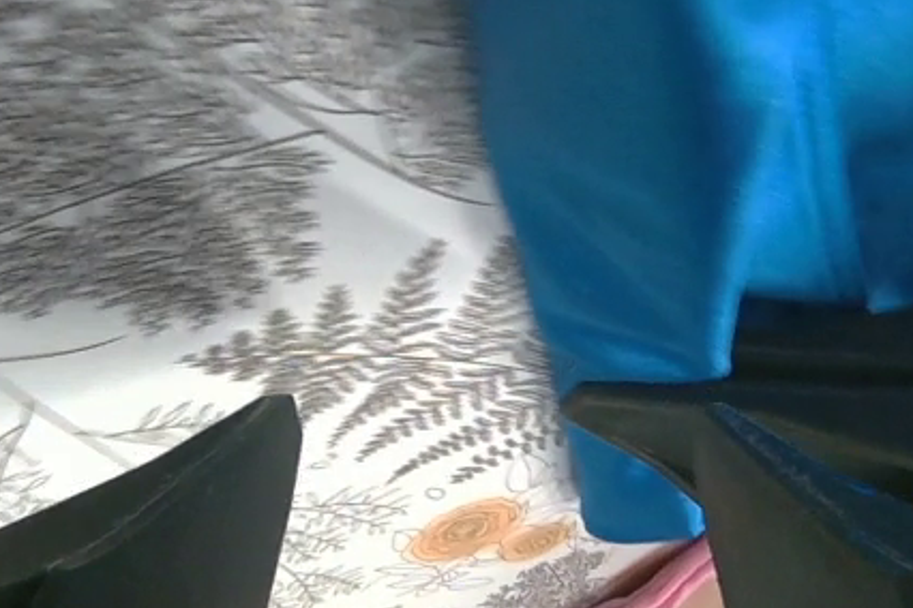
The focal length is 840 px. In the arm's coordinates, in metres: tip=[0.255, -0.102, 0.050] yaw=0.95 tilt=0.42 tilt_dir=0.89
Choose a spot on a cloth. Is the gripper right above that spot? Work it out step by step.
Cloth: pixel (832, 50)
Spot straight below the gripper: (422, 280)
Gap right in the image ≈ 0.081 m
Gap up in the image ≈ 0.036 m
Image right, in the arm's axes = (cos(yaw), sin(yaw)) = (cos(0.95), sin(0.95)) = (0.582, 0.813)
Image up, in the arm's axes = (-sin(yaw), cos(yaw)) = (-0.813, 0.582)
Move = gap right * image right + gap up * image up = 0.081 * (0.582, 0.813) + 0.036 * (-0.813, 0.582) = (0.018, 0.087) m
Target = tip + move = (0.255, -0.102) + (0.018, 0.087) = (0.273, -0.015) m
Distance to move = sqrt(0.018^2 + 0.087^2) = 0.089 m
Lined up (within 0.02 m)? 0.089 >= 0.02, so no
